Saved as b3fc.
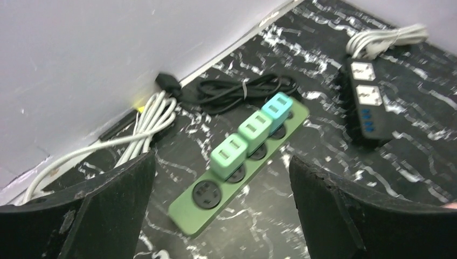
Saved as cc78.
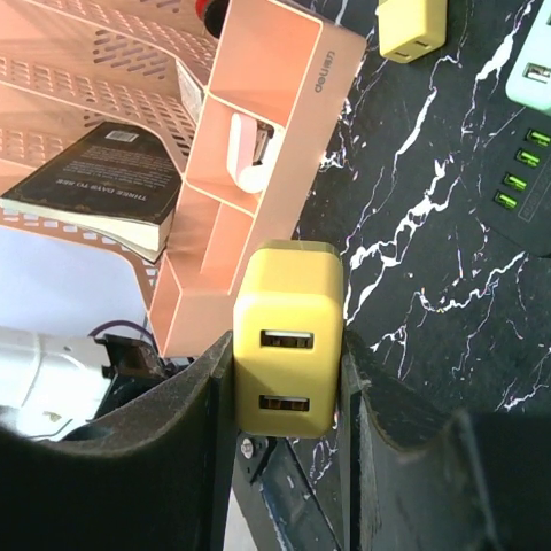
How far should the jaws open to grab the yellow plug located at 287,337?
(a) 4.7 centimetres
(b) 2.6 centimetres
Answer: (b) 2.6 centimetres
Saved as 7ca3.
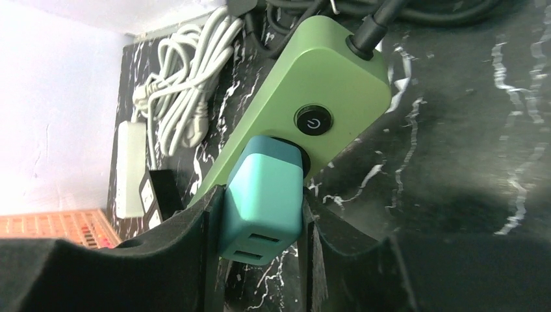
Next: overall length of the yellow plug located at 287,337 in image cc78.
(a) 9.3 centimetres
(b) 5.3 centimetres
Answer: (b) 5.3 centimetres
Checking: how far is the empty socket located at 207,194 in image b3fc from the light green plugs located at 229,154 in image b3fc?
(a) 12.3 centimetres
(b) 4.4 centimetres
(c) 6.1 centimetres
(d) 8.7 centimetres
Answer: (c) 6.1 centimetres
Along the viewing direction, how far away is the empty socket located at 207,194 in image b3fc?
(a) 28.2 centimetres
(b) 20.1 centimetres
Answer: (a) 28.2 centimetres
